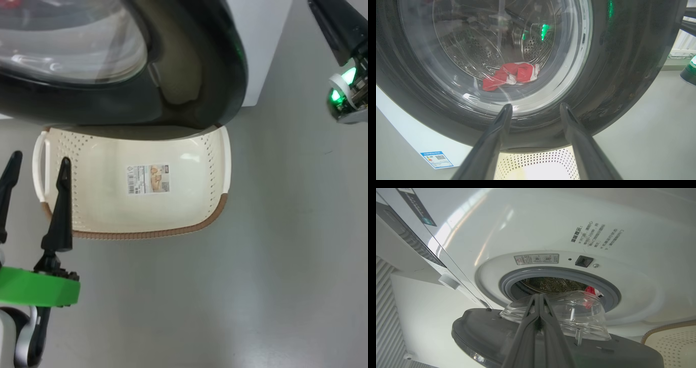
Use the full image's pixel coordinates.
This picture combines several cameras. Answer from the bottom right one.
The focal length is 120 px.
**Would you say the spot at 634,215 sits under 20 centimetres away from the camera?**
yep

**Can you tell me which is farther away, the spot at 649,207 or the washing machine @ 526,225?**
The washing machine @ 526,225.

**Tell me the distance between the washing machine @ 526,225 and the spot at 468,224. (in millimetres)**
They're about 71 millimetres apart.

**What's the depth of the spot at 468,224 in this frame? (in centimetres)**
14.3 centimetres.

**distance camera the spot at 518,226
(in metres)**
The spot at 518,226 sits about 0.131 metres away.

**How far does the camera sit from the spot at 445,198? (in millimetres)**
Estimated at 116 millimetres.

